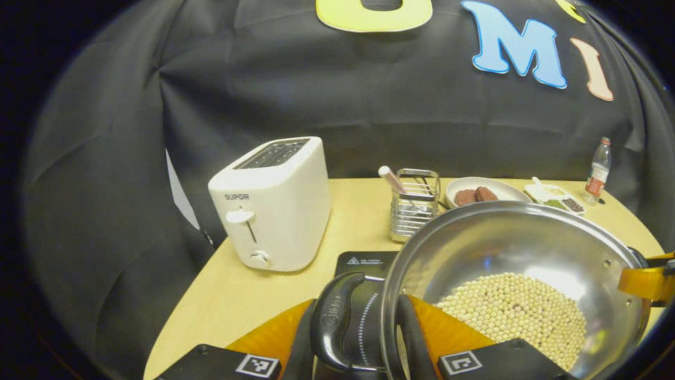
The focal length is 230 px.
How do the black induction cooktop at <366, 262> and the surface at <327, 90> compare, which is closer to the camera?

black induction cooktop at <366, 262>

How distant is the surface at <499, 272> from the surface at <250, 287>? (Unit: cm) Digits only.

35.3

Please estimate how far the black induction cooktop at <366, 262> lies from the surface at <376, 289>. (Unit: cm) Digits only.

4.7

In this picture, how far from the camera is the surface at <499, 272>? (Unit: cm) Digits only.

19.5

what depth is the surface at <250, 287> at
(Unit: cm) Digits only.

31.2

Depth to the surface at <376, 289>, please. (Unit: cm) Digits only.

22.6

Please tell me the depth of the surface at <505, 111> as seen from the camera. (Unit: cm) Digits only.

46.1

